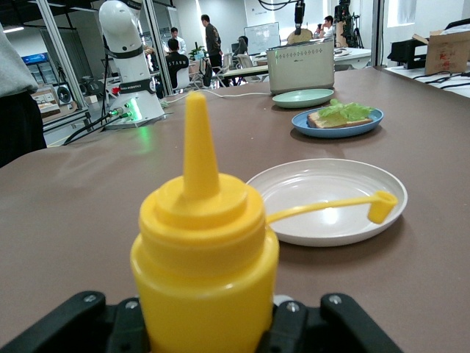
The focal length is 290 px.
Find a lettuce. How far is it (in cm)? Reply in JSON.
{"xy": [338, 112], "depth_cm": 59.9}
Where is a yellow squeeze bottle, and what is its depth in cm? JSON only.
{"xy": [204, 254], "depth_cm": 7.8}
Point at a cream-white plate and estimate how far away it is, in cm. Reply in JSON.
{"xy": [305, 182], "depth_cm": 41.7}
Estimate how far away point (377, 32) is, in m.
1.371
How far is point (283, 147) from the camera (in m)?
0.591
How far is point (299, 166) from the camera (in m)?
0.441
